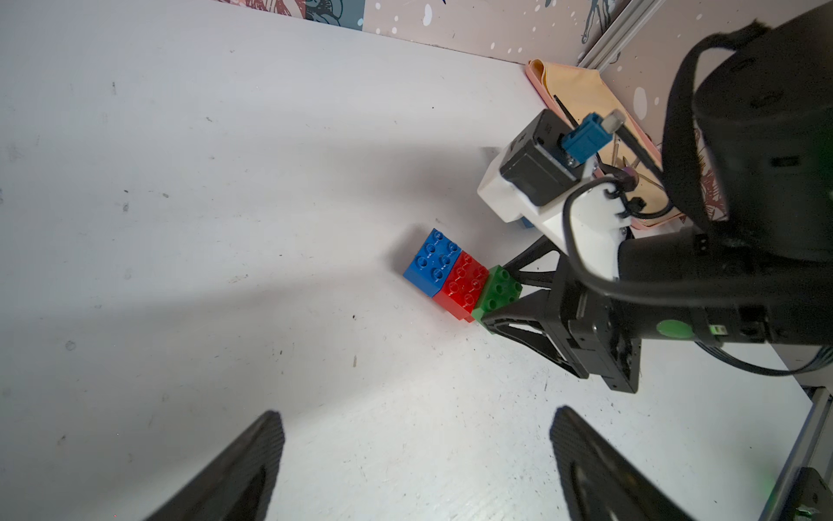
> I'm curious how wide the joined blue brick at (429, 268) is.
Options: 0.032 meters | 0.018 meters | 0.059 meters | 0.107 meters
0.032 meters
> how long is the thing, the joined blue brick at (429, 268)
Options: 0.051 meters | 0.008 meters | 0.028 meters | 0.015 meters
0.051 meters
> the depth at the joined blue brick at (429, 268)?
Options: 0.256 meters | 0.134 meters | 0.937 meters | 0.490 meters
0.256 meters
